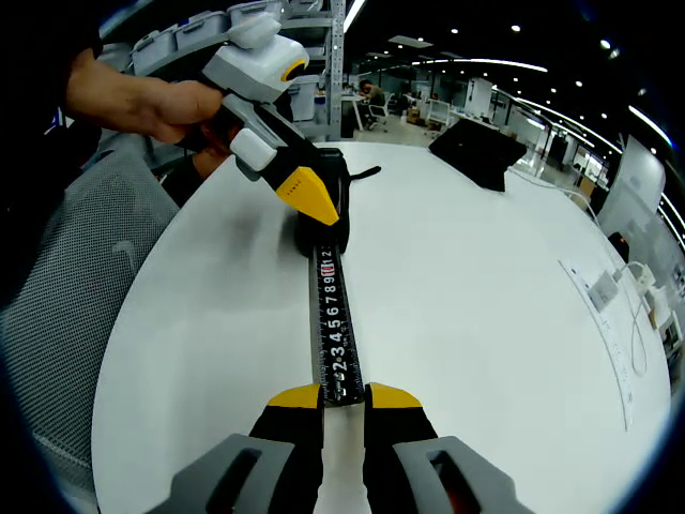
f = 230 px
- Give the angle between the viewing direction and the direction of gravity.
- 47 deg
